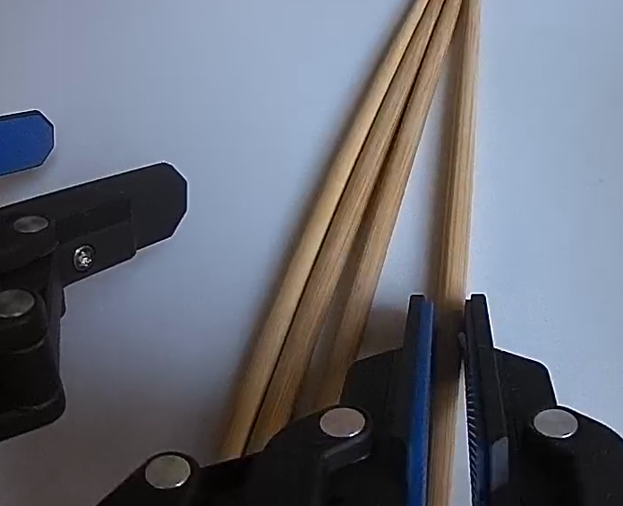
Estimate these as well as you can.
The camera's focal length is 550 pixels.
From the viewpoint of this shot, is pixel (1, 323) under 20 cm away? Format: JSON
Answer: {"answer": true}
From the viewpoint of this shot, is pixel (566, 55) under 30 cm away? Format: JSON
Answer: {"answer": true}
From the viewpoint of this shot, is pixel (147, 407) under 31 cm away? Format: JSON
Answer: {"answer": true}
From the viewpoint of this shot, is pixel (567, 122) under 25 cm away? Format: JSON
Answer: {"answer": true}
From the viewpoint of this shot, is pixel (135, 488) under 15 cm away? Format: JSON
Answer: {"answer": true}
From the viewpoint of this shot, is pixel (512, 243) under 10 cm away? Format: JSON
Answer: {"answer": false}
